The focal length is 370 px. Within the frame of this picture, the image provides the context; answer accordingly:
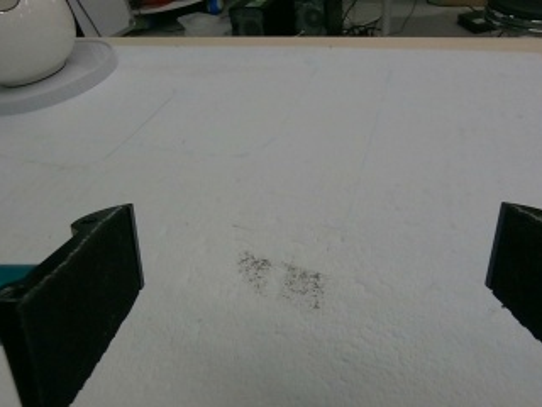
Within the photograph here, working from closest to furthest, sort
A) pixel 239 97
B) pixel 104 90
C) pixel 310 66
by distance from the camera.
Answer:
pixel 239 97 → pixel 310 66 → pixel 104 90

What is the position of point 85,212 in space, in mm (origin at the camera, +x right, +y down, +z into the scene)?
(-130, 7, 259)

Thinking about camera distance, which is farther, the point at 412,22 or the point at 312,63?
the point at 412,22

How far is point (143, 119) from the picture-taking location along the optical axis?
0.342m

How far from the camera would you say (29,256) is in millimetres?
235

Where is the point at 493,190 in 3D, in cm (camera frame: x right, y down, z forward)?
(13.6, -0.8, 22.3)

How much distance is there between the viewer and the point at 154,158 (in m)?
0.295

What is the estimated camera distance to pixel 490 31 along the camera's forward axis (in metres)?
1.785

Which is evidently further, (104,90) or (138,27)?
(138,27)

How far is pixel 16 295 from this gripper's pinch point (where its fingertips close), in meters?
0.075

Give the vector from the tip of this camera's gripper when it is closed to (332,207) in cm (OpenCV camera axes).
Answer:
(2.9, -0.4, 11.8)

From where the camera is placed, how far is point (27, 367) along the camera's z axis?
57 mm

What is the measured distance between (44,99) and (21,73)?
39 mm

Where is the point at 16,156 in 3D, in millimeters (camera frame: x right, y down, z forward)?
(-227, -42, 328)

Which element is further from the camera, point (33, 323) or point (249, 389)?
point (249, 389)

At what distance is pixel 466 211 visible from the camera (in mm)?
214

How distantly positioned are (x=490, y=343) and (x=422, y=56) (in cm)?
28.9

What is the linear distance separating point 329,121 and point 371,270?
14.8 centimetres

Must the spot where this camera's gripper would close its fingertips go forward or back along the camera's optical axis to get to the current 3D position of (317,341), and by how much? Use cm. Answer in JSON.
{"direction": "forward", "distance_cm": 5.8}

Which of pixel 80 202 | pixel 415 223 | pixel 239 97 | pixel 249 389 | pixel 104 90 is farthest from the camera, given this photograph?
pixel 104 90

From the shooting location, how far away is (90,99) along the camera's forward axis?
391mm

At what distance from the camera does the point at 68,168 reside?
0.992 feet

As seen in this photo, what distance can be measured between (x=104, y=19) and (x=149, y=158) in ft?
7.865

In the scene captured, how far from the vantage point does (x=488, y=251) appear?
19.2cm

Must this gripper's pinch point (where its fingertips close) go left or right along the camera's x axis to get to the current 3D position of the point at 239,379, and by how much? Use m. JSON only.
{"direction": "left", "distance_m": 0.024}

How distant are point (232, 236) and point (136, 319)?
0.070 m

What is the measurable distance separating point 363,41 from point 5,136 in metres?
0.384
